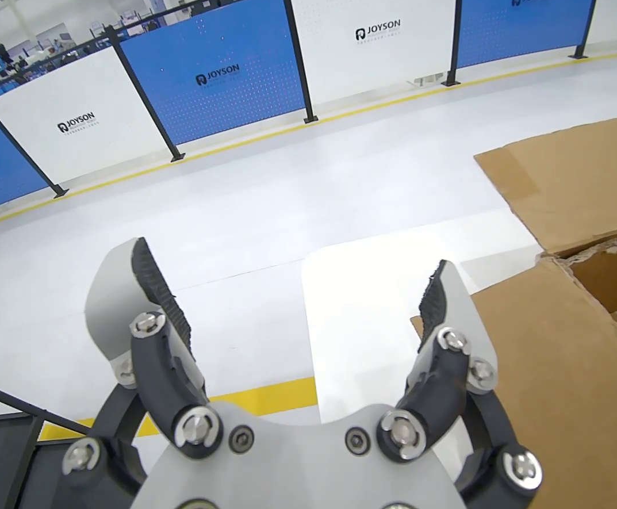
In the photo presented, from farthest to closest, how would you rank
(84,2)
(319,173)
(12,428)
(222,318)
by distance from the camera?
(84,2) > (319,173) > (222,318) > (12,428)

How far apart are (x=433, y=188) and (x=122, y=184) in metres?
2.801

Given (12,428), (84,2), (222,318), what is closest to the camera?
(12,428)

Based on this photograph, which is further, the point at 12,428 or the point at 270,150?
the point at 270,150

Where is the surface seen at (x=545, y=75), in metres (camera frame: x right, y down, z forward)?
(2.335, -1.762, 2.571)

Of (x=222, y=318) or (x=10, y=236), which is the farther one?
(x=10, y=236)

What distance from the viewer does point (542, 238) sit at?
22.2cm

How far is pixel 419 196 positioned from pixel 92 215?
8.706ft

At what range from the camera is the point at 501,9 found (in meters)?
2.295

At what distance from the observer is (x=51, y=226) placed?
2322mm

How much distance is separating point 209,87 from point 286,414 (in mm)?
2672

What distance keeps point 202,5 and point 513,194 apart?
2.812 meters

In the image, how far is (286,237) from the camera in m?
1.658

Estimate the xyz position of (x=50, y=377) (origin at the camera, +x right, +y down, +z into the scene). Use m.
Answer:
(-1.286, 0.615, 1.254)

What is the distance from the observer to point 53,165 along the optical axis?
2604 mm

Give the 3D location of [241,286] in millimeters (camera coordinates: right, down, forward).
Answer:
(-358, 172, 1463)

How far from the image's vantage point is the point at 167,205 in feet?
7.127

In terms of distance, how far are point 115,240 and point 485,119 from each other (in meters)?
3.016

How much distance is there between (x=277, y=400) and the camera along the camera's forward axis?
1062 millimetres

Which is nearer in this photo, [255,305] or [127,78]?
[255,305]

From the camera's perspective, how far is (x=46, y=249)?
2071 mm

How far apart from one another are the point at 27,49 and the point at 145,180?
4006 millimetres

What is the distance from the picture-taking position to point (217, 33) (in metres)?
2.145
